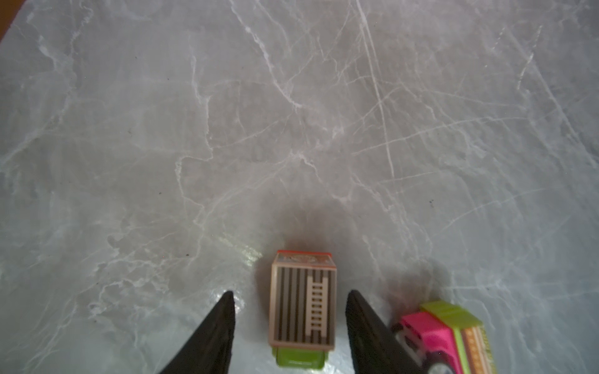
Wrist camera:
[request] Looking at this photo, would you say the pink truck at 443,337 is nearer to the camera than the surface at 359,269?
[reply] Yep.
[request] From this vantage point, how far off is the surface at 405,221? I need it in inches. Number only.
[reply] 4.6
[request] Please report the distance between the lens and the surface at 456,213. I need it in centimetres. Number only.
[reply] 11.6
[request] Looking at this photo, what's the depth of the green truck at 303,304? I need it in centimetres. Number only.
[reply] 8.3
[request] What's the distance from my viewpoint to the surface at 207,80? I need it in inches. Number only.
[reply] 5.2
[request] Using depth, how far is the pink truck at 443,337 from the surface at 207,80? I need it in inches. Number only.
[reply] 6.9
